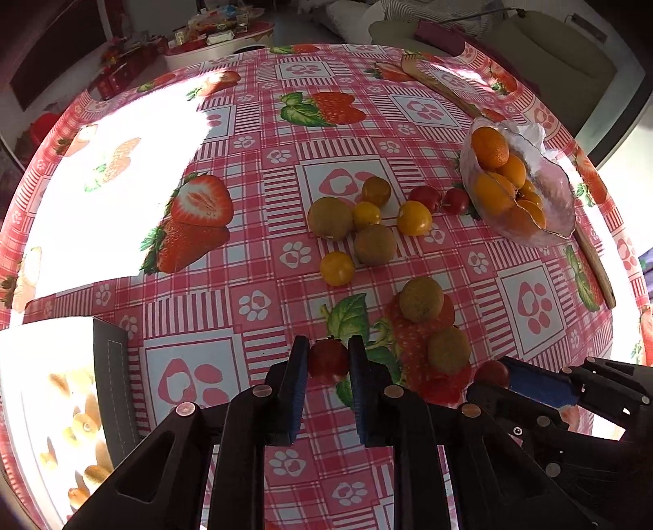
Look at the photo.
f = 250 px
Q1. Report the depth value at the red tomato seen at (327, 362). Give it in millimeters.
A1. 107mm.

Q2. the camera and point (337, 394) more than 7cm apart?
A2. Yep.

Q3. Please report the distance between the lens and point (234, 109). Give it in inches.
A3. 8.4in.

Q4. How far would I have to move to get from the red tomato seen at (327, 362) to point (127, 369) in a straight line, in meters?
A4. 0.132m.

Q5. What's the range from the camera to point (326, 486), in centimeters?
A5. 10.5cm.

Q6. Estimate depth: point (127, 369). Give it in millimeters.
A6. 117mm.

